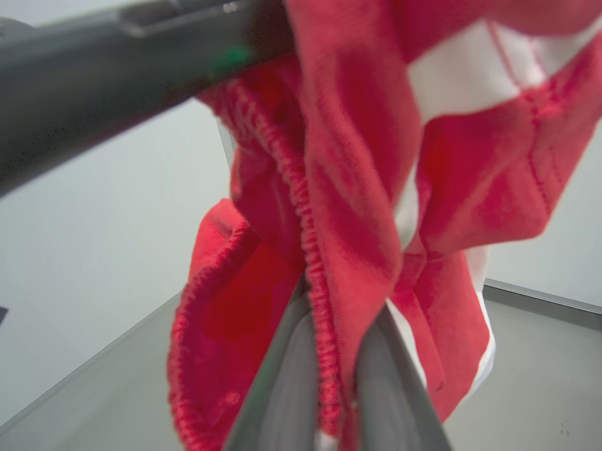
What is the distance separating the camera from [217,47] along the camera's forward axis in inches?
2.34

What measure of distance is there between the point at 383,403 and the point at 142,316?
2.545 ft

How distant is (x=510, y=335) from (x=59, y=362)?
898mm

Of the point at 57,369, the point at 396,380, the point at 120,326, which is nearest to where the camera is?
the point at 396,380

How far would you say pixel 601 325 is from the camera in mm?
599

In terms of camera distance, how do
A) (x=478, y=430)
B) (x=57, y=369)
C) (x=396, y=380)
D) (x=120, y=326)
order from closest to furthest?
(x=396, y=380), (x=478, y=430), (x=57, y=369), (x=120, y=326)

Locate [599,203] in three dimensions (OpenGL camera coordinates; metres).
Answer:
(0.520, 0.039, -0.482)

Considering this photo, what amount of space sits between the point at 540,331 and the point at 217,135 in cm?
86.2

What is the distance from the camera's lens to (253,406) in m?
0.06

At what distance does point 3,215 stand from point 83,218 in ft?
0.36

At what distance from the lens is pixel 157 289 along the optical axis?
732mm

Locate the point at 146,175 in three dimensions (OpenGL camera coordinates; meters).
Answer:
(-0.315, 0.103, -0.652)

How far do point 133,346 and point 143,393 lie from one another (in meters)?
0.15

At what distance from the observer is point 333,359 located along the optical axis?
0.220 feet

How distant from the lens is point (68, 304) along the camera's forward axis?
1.926 ft

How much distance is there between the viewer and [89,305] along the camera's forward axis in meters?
0.62

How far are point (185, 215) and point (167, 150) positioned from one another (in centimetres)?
15.5

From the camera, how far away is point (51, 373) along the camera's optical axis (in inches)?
23.08

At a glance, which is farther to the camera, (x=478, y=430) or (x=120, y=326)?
(x=120, y=326)

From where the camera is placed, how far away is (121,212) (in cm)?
63.1

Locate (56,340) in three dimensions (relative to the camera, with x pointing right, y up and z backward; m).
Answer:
(-0.446, -0.210, -0.582)

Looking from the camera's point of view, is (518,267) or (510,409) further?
(518,267)

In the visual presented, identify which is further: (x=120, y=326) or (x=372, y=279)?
(x=120, y=326)
